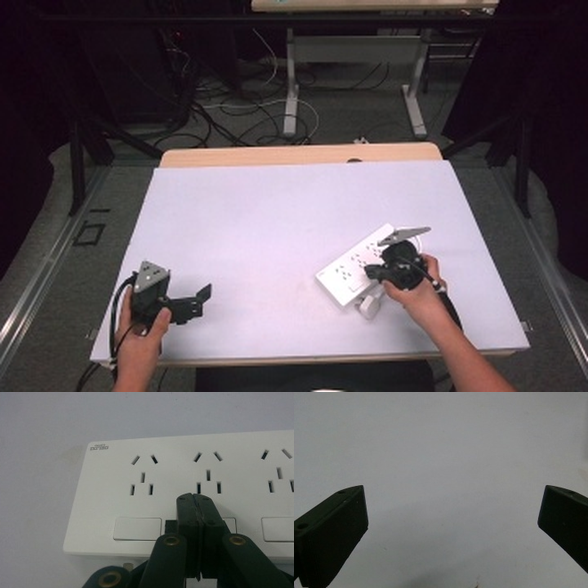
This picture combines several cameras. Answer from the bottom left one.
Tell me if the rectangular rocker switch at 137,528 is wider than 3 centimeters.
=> no
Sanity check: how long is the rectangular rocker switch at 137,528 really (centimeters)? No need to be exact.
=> 3 centimeters
